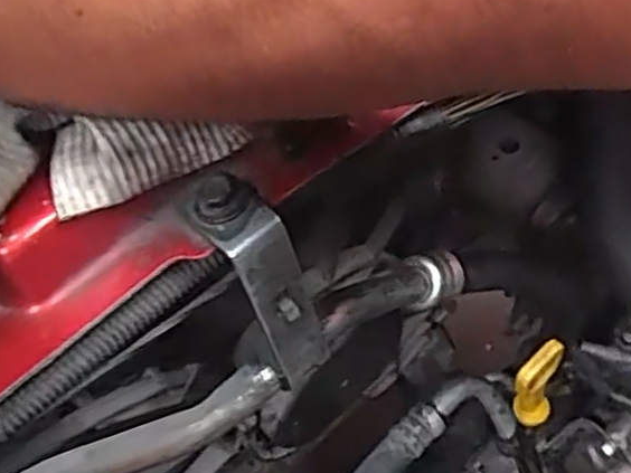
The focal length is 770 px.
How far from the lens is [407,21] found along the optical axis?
0.487ft

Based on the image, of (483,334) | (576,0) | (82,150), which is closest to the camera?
(576,0)

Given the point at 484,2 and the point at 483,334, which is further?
the point at 483,334

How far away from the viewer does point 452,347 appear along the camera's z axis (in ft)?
3.011

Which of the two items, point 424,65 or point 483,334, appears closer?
point 424,65

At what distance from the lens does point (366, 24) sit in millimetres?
152

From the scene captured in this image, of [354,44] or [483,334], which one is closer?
[354,44]

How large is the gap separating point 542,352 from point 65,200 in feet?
0.858

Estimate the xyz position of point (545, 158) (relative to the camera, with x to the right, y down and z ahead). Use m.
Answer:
(0.220, -0.075, 0.744)

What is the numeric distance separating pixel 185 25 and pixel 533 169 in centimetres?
62.7

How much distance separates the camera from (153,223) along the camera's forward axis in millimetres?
244

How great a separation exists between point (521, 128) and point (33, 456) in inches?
22.76

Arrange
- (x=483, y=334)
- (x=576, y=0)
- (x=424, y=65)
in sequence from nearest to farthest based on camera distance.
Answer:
(x=576, y=0) < (x=424, y=65) < (x=483, y=334)

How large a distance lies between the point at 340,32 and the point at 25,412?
0.163 meters

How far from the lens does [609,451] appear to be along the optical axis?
0.509 m

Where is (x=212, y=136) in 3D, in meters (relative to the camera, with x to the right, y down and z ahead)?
(-0.033, -0.032, 0.244)

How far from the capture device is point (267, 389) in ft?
0.947

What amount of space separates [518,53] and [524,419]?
330mm

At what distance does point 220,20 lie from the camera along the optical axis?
0.163 metres

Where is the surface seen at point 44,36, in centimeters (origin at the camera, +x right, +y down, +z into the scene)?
(-6.3, -4.7, 17.9)

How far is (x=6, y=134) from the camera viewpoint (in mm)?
221

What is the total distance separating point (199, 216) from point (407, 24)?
112mm

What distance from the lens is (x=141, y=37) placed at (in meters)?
0.170
